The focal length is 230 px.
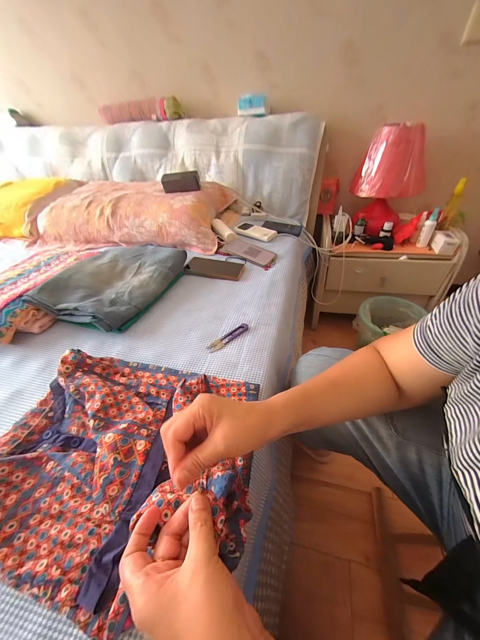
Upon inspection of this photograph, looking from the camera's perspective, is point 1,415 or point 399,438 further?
point 1,415

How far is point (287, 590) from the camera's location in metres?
0.502

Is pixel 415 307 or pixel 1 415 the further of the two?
pixel 415 307

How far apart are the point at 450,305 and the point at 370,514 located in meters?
0.683

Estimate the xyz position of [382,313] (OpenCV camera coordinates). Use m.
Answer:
(0.636, -0.019, 0.980)

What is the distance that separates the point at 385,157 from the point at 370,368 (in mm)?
863

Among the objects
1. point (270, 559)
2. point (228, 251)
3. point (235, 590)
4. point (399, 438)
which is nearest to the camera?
point (235, 590)

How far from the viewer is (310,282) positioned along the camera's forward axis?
1.070 meters

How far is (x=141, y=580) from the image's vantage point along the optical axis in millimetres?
168

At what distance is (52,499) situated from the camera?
276 millimetres

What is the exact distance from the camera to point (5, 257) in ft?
2.816

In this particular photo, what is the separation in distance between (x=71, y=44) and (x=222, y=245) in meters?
1.094

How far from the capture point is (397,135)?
77.1cm

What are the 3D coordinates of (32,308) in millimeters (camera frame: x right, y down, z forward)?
(-442, -20, 528)

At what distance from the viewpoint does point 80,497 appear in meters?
0.276

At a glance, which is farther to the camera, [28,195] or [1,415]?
[28,195]

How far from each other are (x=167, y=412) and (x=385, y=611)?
709mm

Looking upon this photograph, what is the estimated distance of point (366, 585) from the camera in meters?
0.505

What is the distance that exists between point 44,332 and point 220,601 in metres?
0.591

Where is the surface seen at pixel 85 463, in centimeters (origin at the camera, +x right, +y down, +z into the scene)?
(-19.7, 19.0, 30.0)

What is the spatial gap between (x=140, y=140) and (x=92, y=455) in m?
1.228

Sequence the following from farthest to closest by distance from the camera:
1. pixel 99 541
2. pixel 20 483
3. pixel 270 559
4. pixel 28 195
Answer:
pixel 28 195
pixel 270 559
pixel 20 483
pixel 99 541

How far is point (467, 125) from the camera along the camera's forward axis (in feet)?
2.862
